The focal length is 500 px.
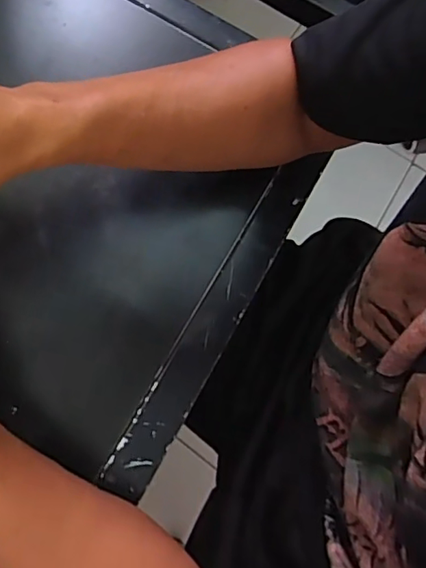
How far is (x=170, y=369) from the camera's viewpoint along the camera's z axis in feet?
1.400

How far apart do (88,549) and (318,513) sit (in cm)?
26.1

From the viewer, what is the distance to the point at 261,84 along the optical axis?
33.1 cm

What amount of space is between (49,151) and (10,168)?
2.4cm

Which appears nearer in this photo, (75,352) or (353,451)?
(353,451)

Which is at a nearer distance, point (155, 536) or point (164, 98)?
point (164, 98)

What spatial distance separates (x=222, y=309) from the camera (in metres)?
0.434

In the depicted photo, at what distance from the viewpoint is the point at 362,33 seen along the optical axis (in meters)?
0.293

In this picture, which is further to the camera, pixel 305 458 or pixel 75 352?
pixel 305 458

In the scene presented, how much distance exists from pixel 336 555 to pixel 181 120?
372 millimetres

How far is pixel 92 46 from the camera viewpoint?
1.495 feet

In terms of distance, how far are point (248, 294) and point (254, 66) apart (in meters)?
0.187

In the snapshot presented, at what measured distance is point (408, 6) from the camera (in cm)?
27.3

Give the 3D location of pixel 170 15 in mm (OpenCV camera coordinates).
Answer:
(-39, -266, 451)

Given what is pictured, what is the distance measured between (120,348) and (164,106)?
255 mm

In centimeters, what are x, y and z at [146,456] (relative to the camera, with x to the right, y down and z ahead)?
(-5.4, 11.9, 41.2)

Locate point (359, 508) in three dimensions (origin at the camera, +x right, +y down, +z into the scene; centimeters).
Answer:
(9.6, 14.6, 43.1)

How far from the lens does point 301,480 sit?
0.541 metres

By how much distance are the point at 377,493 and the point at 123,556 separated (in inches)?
7.28

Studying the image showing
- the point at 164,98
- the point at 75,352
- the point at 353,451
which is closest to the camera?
the point at 164,98

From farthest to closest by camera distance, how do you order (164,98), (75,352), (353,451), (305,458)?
(305,458), (75,352), (353,451), (164,98)

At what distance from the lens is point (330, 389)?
434mm

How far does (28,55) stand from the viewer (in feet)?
1.498
